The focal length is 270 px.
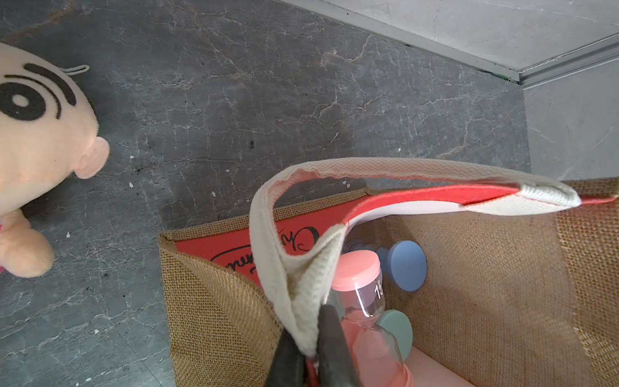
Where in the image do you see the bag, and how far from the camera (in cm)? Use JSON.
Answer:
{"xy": [516, 275], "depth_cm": 20.2}

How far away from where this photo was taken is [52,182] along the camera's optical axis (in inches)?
7.37

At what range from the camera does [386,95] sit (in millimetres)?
397

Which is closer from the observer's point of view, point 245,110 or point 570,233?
point 570,233

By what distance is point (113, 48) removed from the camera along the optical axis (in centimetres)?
24.6

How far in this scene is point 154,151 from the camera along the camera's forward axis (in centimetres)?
26.1

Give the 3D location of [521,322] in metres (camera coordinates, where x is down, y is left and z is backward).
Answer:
(0.088, -0.157, -0.209)

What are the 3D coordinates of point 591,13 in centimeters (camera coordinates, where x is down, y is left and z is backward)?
(-26.7, -44.7, -40.8)

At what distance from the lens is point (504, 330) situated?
221 millimetres

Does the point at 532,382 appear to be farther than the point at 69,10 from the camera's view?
No

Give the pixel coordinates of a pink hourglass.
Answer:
[371,317]

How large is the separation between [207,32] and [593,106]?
69.8cm

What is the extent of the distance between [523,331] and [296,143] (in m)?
0.261

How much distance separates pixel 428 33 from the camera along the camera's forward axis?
0.438m

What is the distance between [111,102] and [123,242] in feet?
0.388

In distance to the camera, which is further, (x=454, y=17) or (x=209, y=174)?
(x=454, y=17)

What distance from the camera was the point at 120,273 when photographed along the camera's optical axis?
0.250 metres

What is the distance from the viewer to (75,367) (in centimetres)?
23.6

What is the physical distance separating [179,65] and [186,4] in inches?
2.52
